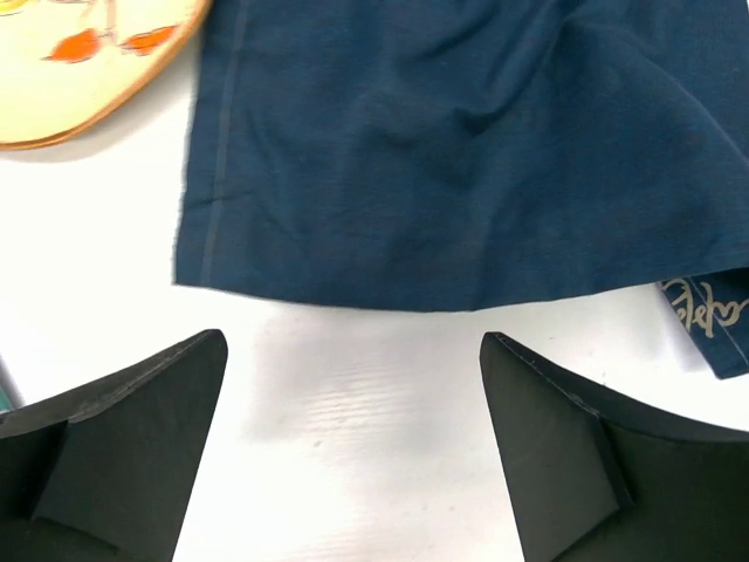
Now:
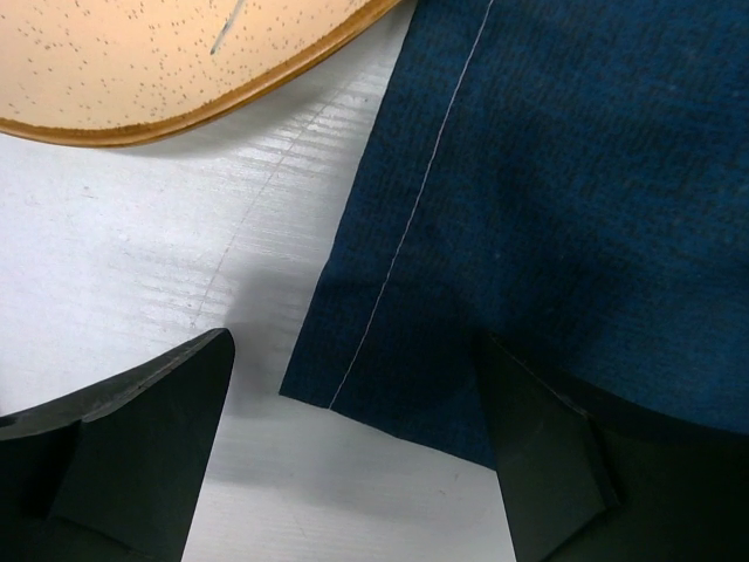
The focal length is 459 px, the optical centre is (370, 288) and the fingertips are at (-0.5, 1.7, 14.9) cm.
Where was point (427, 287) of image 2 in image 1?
[241, 196]
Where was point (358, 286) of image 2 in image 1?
[200, 203]
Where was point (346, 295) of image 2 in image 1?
[195, 211]
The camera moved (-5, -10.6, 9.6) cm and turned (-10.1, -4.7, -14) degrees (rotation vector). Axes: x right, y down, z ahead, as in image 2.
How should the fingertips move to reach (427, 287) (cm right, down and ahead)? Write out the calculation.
In image 1: (241, 196)
Lens distortion: small
Corrected for the turn = (241, 196) rotated by (10.1, 4.7, 14) degrees = (311, 85)
Disparity in y = 85 - 287 = -202 px
Pixels from centre = 85 - 288 = -203 px
Depth = (focal length · move down - pixels from centre · move ahead) / disparity = (459 · (-10.6) - (-203) · 9.6) / (-202) = (-4865.4 - (-1948.8)) / (-202) = -2916.6 / (-202) = 14.4 cm
Right of the camera = (x - centre x) · depth / focal length = (427 - 370) · 14.4 / 459 = 1.8 cm
Down from the camera = (y - centre y) · depth / focal length = (287 - 288) · 14.4 / 459 = 0.0 cm
From the fingertips = (right, down, depth) - fingertips = (1.8, 0.0, 14.4) - (-0.5, 1.7, 14.9) = (2.3, -1.7, -0.5) cm
Between the fingers? maybe
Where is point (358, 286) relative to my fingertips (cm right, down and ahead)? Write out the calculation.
In image 1: (200, 203)
Lens distortion: small
Corrected for the turn = (200, 203) rotated by (10.1, 4.7, 14) degrees = (269, 83)
Disparity in y = 83 - 286 = -203 px
Pixels from centre = 83 - 288 = -205 px
Depth = (focal length · move down - pixels from centre · move ahead) / disparity = (459 · (-10.6) - (-205) · 9.6) / (-203) = (-4865.4 - (-1968)) / (-203) = -2897.4 / (-203) = 14.3 cm
Right of the camera = (x - centre x) · depth / focal length = (358 - 370) · 14.3 / 459 = -0.4 cm
Down from the camera = (y - centre y) · depth / focal length = (286 - 288) · 14.3 / 459 = -0.1 cm
From the fingertips = (right, down, depth) - fingertips = (-0.4, -0.1, 14.3) - (-0.5, 1.7, 14.9) = (0.1, -1.8, -0.6) cm
Between the fingers? maybe
